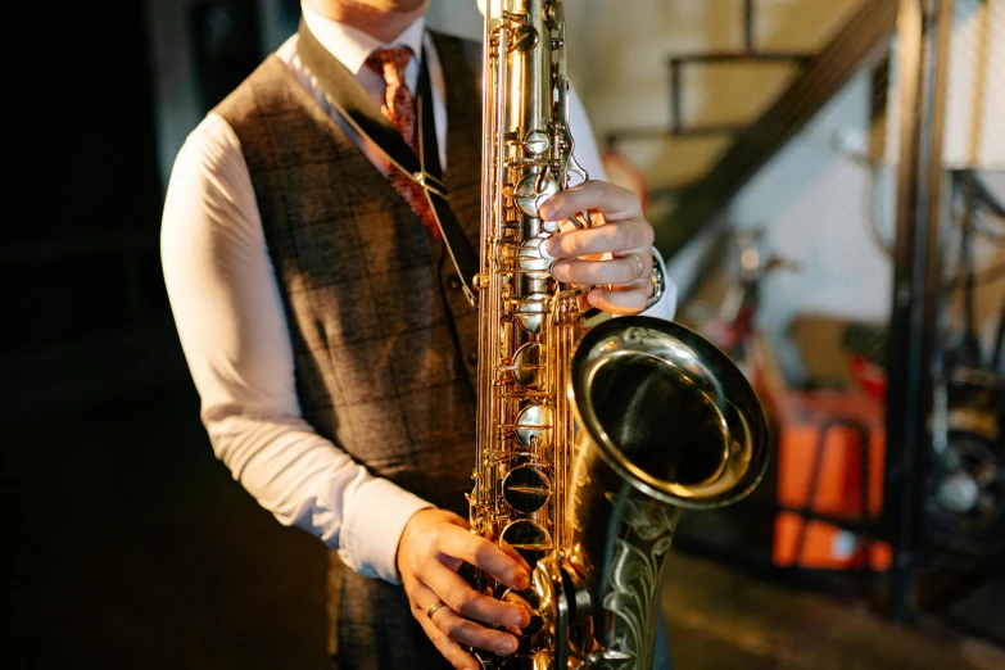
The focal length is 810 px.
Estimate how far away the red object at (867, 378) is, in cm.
340.4
